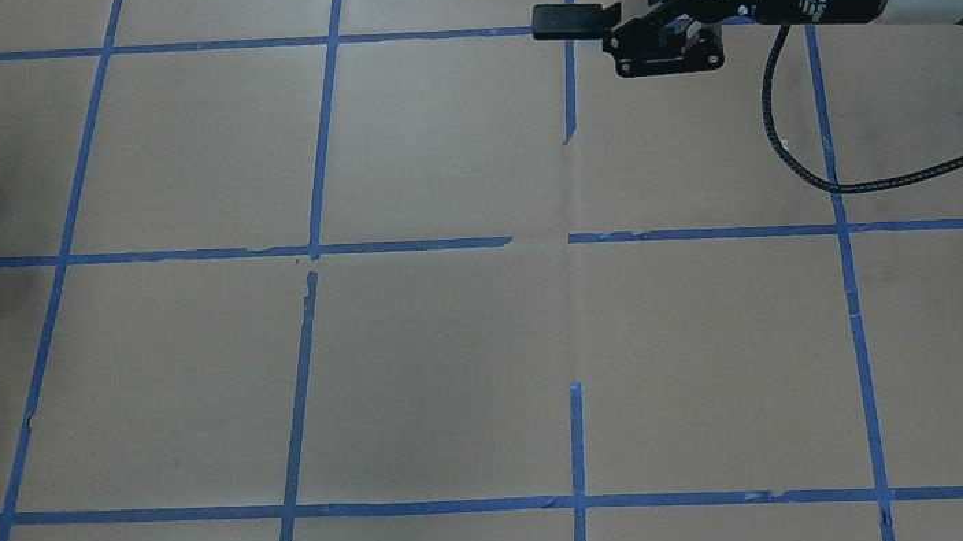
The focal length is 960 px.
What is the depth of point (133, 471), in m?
0.811
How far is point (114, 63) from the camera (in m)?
0.993
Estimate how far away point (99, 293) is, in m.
0.886
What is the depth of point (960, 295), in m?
0.839
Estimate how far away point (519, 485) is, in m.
0.792
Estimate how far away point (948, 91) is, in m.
0.925
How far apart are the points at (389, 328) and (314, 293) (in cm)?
7.9
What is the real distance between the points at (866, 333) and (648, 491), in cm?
23.5
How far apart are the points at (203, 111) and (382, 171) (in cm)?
20.1
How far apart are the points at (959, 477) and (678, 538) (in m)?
0.232
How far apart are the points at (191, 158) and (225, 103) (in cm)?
6.8
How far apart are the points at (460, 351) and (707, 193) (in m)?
0.273
